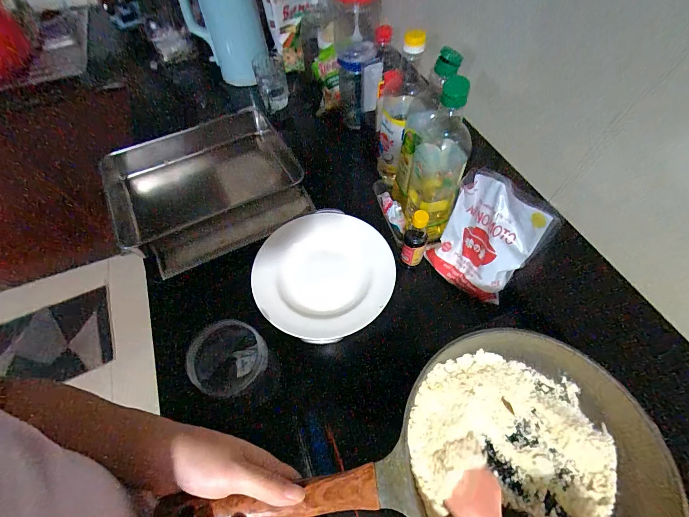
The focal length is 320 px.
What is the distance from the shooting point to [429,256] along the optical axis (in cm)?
59.5

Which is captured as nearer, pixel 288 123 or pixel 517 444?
pixel 517 444

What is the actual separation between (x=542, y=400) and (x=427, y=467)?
0.157 m

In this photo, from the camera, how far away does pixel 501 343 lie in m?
0.369

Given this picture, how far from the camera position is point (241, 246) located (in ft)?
1.977

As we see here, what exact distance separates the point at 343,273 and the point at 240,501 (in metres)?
0.312

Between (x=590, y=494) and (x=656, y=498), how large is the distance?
0.051 m

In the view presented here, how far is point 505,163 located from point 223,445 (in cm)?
47.8

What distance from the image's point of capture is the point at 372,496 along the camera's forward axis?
0.266 m

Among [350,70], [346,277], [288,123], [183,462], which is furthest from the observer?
[288,123]

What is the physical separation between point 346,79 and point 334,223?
43.3cm

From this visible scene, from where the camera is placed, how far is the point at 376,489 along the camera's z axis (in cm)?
26.9

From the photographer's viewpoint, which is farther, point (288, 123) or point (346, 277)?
point (288, 123)

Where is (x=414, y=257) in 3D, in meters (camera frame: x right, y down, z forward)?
(0.125, -0.002, 0.561)

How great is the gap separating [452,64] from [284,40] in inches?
29.47

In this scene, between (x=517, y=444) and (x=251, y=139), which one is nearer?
(x=517, y=444)

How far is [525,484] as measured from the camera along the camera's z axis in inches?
12.71

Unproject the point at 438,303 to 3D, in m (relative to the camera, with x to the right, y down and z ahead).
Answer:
(0.171, 0.082, 0.579)

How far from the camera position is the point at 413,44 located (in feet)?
1.629

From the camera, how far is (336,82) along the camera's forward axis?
78.9 centimetres

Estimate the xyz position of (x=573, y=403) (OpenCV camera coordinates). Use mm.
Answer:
(261, 166, 361)

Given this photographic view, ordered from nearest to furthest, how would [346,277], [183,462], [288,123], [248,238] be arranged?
1. [183,462]
2. [346,277]
3. [248,238]
4. [288,123]

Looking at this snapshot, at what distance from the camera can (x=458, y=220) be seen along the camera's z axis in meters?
0.542
